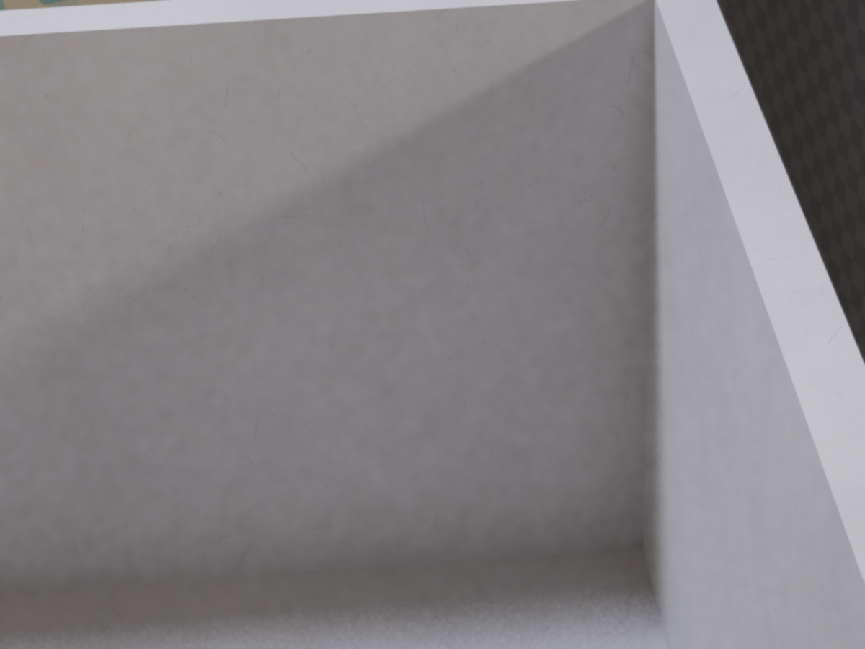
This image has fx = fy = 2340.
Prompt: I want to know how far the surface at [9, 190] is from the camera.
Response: 57.4 cm.

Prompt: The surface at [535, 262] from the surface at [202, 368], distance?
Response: 9.0 cm.

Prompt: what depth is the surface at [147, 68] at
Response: 55.9 cm.

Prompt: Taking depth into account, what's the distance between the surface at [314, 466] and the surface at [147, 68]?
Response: 12.5 cm.

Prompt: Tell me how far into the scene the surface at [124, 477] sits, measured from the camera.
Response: 62.4 cm.

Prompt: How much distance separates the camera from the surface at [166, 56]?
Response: 55.8 cm.

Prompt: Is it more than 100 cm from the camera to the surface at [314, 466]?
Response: No.

